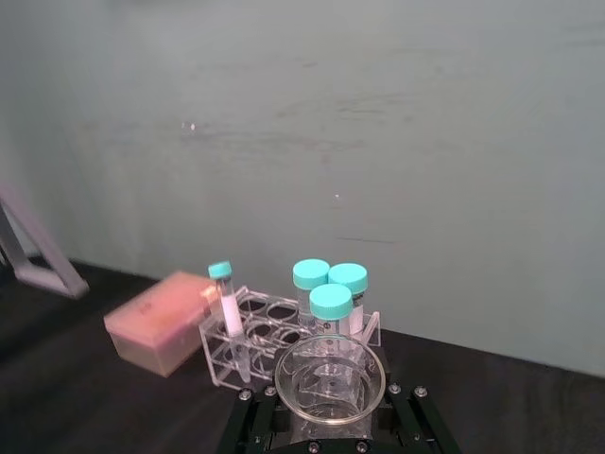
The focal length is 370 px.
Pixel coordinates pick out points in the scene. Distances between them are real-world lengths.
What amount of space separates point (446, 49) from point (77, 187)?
3.363ft

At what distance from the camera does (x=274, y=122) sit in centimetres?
69.5

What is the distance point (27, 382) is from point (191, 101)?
563 mm

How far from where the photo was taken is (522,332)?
0.648 metres

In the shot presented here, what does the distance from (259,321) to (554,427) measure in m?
0.269

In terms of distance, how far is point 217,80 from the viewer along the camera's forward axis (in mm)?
714

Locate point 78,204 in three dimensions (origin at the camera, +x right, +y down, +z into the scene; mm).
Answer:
(-667, -69, 1105)

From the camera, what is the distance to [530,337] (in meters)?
0.644

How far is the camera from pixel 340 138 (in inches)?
25.63

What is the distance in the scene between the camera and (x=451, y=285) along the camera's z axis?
0.671m

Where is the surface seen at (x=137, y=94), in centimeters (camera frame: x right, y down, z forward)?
(-36.4, -29.7, 82.0)

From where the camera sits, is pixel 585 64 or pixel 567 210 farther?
pixel 567 210

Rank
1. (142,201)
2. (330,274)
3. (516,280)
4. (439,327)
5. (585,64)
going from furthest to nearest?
1. (142,201)
2. (439,327)
3. (516,280)
4. (585,64)
5. (330,274)

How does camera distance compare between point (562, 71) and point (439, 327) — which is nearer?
point (562, 71)

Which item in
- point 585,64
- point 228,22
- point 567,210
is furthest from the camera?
point 228,22

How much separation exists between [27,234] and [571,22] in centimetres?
77.1

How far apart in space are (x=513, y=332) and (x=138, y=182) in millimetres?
892

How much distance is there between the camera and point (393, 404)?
0.130m

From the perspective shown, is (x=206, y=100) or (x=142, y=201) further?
(x=142, y=201)

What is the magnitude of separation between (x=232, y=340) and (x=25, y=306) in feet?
1.322

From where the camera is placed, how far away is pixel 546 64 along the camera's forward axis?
1.587ft

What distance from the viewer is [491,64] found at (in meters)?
0.510

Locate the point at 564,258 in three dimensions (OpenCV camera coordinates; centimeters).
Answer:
(40.6, 4.8, 56.9)
